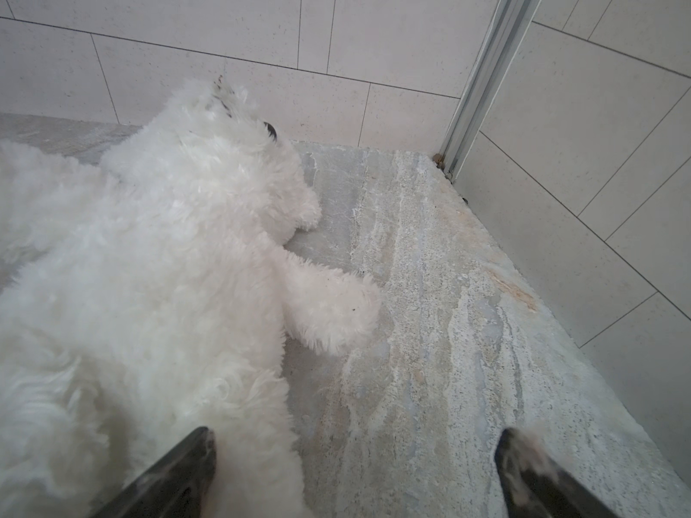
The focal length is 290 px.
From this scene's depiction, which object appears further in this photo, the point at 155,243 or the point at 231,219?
the point at 231,219

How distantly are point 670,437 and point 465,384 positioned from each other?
196 mm

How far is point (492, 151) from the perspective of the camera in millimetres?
416

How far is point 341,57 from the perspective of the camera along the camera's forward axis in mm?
381

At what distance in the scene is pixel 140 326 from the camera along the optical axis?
0.377ft

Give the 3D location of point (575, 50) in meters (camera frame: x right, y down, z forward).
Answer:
(0.240, -0.202, 0.316)

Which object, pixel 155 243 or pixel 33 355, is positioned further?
pixel 155 243

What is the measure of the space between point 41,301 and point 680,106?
0.419m

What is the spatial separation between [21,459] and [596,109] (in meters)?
0.444

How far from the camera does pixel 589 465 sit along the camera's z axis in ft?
0.575

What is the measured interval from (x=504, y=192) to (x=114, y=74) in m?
0.487

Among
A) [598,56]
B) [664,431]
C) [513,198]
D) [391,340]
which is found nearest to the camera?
[391,340]

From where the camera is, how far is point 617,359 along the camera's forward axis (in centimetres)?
26.8

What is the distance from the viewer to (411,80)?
1.358 ft

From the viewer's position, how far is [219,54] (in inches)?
13.94

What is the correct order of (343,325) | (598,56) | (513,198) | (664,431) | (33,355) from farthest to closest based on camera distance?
(513,198), (598,56), (664,431), (343,325), (33,355)

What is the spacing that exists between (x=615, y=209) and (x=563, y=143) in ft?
0.294

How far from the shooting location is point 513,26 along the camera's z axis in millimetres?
375

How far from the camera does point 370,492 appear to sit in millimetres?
145

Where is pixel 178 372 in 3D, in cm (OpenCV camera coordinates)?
(-5.8, 3.7, 10.1)

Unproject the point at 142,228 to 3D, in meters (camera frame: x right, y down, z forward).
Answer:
(-0.100, -0.013, 0.147)

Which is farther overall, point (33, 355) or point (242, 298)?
point (242, 298)

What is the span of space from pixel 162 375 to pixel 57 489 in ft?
0.114
